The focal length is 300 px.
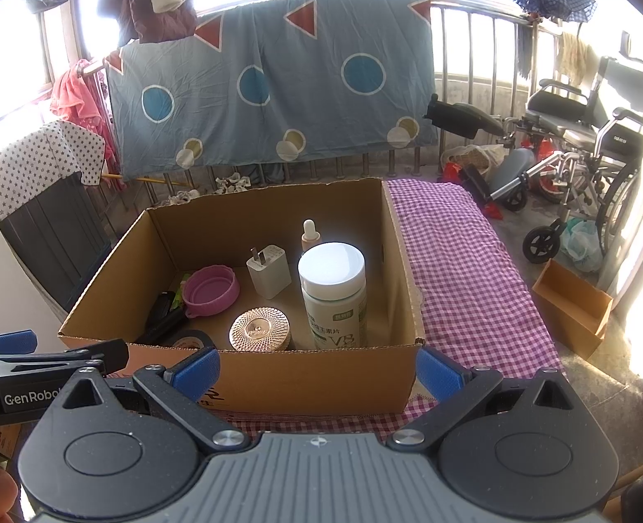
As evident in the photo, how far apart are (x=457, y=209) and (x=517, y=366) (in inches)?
10.81

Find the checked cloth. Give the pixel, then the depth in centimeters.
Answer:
(465, 257), 36.9 centimeters

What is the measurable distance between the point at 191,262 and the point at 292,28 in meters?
1.267

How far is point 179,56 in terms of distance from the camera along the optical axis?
1146mm

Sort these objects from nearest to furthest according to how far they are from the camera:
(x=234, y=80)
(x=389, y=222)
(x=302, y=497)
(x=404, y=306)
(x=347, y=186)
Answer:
(x=302, y=497) < (x=404, y=306) < (x=389, y=222) < (x=347, y=186) < (x=234, y=80)

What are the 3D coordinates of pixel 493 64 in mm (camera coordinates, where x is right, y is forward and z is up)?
(878, 1162, 1023)

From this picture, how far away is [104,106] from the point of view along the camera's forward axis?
1269mm

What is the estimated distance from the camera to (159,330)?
30.9 centimetres

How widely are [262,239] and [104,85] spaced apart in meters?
1.706

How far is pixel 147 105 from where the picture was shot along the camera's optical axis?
128.2cm

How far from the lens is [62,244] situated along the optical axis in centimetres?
88.0

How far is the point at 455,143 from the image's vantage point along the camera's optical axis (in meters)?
1.480

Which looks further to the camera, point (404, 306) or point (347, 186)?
point (347, 186)

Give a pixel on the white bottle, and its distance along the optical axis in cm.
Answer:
[333,294], 22.0 cm

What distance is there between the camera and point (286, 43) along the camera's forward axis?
3.762 ft

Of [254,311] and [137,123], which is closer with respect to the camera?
[254,311]

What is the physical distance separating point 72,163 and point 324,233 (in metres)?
1.085

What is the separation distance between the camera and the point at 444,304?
1.042ft

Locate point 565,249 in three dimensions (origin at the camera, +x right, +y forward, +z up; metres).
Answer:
(0.962, 0.940, 0.062)
